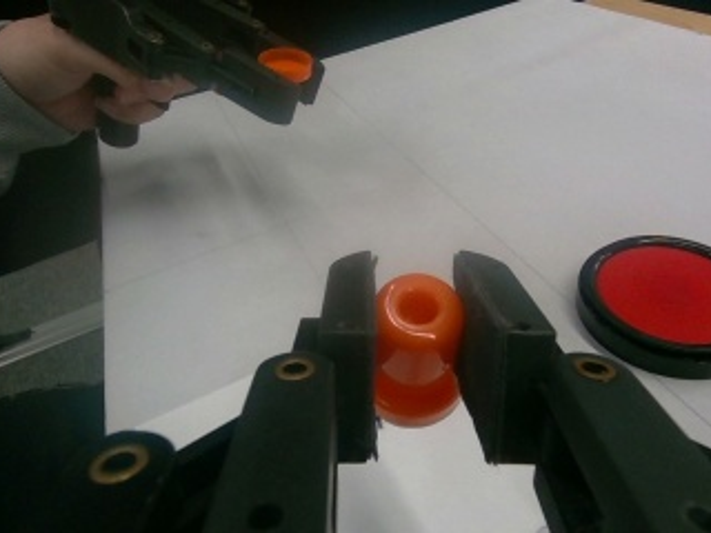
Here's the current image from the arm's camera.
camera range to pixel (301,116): 15.5 inches
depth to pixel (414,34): 19.4 inches
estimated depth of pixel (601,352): 7.4 inches
